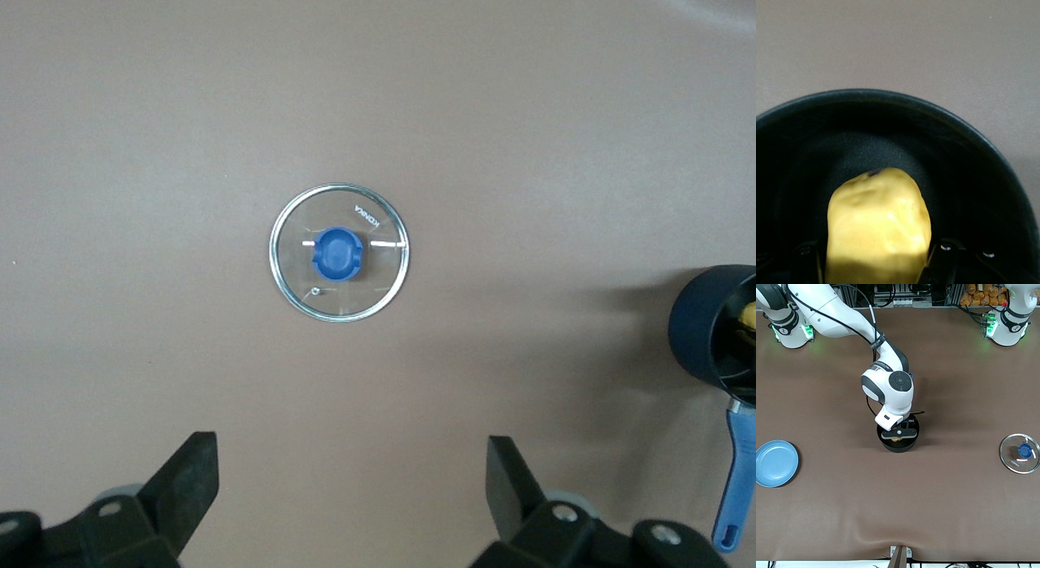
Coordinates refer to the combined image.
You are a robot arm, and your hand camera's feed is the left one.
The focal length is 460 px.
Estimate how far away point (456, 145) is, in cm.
56.3
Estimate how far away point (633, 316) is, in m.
0.592
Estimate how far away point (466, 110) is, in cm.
55.8
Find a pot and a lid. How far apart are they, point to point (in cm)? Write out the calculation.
Pot: at (709, 325), depth ~ 51.5 cm
Lid: at (340, 254), depth ~ 51.7 cm
Offset in the image plane ~ 42.6 cm
Depth offset = 51.7 - 51.5 = 0.2 cm
Total distance = sqrt(offset in the image plane**2 + depth offset**2) = sqrt(42.6**2 + 0.2**2) = 42.6 cm
